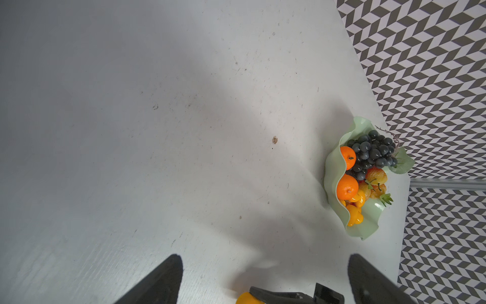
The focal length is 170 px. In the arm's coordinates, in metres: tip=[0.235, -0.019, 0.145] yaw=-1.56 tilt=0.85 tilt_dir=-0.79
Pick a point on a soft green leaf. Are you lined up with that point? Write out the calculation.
Soft green leaf: at (402, 163)
Spot straight below the gripper: (185, 216)
Error right in the picture: about 0.400 m
Error up in the picture: about 0.068 m
Picture right, in the arm's axes = (cos(yaw), sin(yaw)) = (cos(-1.56), sin(-1.56)) = (0.011, -1.000)
Picture up, in the arm's axes = (-sin(yaw), cos(yaw)) = (1.000, 0.011)
Move = error right * picture right + error up * picture up = 0.400 * (0.011, -1.000) + 0.068 * (1.000, 0.011) = (0.072, -0.399) m
New position = tip + move = (0.235, -0.019) + (0.072, -0.399) = (0.307, -0.418) m
Length of the move = sqrt(0.072^2 + (-0.399)^2) = 0.405 m
Lined up (within 0.02 m)? 0.405 >= 0.02, so no
